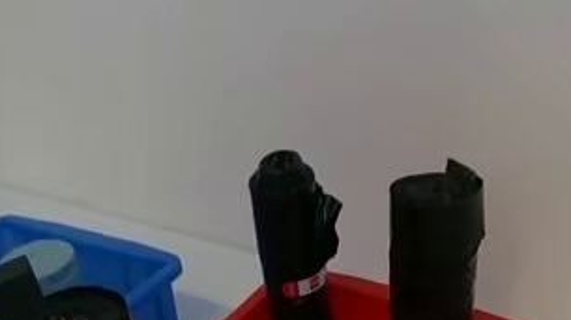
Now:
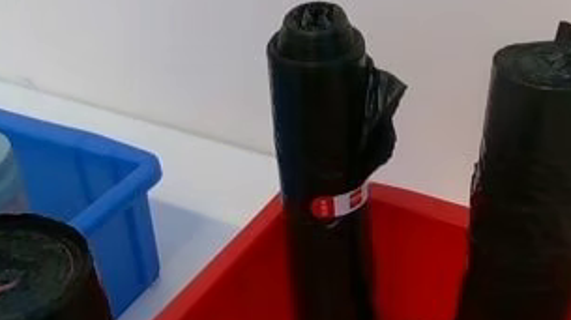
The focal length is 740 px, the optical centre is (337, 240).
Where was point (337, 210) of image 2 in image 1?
[301, 291]
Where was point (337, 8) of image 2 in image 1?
[296, 154]
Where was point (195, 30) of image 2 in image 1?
[212, 163]
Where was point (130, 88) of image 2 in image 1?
[163, 207]
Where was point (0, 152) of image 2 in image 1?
[67, 256]
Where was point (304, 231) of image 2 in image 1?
[279, 306]
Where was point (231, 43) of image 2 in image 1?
[239, 172]
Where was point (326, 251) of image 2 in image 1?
out of view
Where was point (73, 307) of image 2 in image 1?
out of view
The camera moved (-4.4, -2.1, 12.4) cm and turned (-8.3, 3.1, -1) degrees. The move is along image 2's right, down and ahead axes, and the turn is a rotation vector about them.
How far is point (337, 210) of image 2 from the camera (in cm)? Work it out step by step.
Match in image 1: (301, 291)
Lens distortion: small
Corrected for the turn = (301, 291) rotated by (8.3, -3.1, 1) degrees = (261, 183)
Parallax in x = 261 - 337 = -76 px
Pixels from centre = 261 - 337 = -76 px
Depth = (focal length * move right - pixels from centre * move ahead) / parallax = (740 * (-4.4) - (-76) * 12.4) / (-76) = (-3256 - (-942.4)) / (-76) = -2313.6 / (-76) = 30.4 cm
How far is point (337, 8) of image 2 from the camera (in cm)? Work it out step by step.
Match in image 1: (296, 154)
Lens distortion: small
Corrected for the turn = (296, 154) rotated by (8.3, -3.1, 1) degrees = (256, 41)
Parallax in x = 256 - 337 = -81 px
Pixels from centre = 256 - 337 = -81 px
Depth = (focal length * move right - pixels from centre * move ahead) / parallax = (740 * (-4.4) - (-81) * 12.4) / (-81) = (-3256 - (-1004.4)) / (-81) = -2251.6 / (-81) = 27.8 cm
